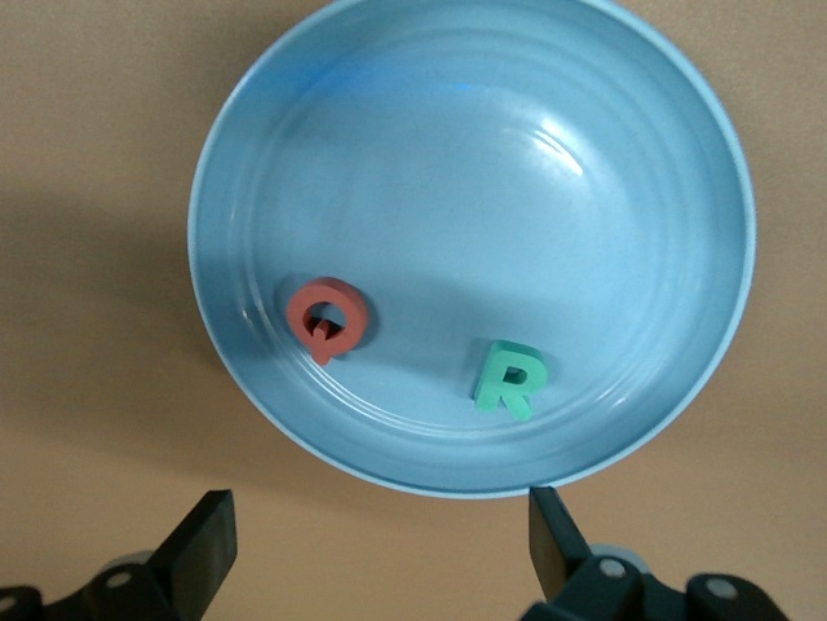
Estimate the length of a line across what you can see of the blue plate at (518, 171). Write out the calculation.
True size ~ 19.2 cm
Edge pixels: (189, 248), (753, 248)
Apparent size = 753 - 189 = 564 px
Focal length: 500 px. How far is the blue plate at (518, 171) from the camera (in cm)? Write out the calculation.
Distance from the camera = focal length * true size / apparent size = 500 * 19.2 / 564 = 17.0 cm
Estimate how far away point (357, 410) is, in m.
0.227
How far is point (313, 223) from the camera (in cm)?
19.5
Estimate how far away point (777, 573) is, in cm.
25.5
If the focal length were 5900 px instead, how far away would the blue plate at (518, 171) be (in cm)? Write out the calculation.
Distance from the camera = focal length * true size / apparent size = 5900 * 19.2 / 564 = 200.9 cm
